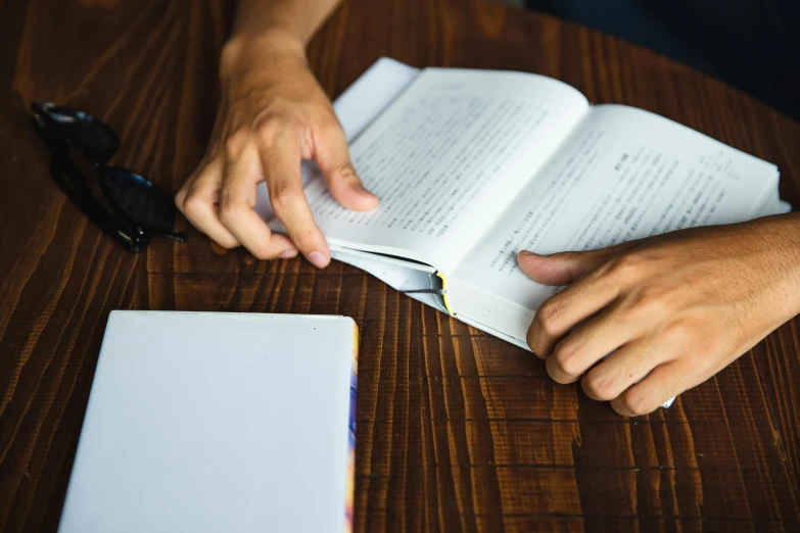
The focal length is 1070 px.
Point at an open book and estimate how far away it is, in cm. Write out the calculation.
Location: (514, 186)
Edge pixels: (261, 190), (775, 178)
Size in the image = √((775 − 261)² + (190 − 178)²) = 514 px
Real size ≈ 25.8 cm
Depth = focal length × real size ÷ size in the image = 1070 × 25.8 ÷ 514 = 53.7 cm
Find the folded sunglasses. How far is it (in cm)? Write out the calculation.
Location: (114, 184)
Edge pixels: (35, 102), (178, 241)
Size in the image = √((178 − 35)² + (241 − 102)²) = 199 px
Real size ≈ 10.2 cm
Depth = focal length × real size ÷ size in the image = 1070 × 10.2 ÷ 199 = 54.8 cm
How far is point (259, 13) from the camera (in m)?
0.606
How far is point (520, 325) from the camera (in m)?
0.484
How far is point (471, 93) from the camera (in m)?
0.587
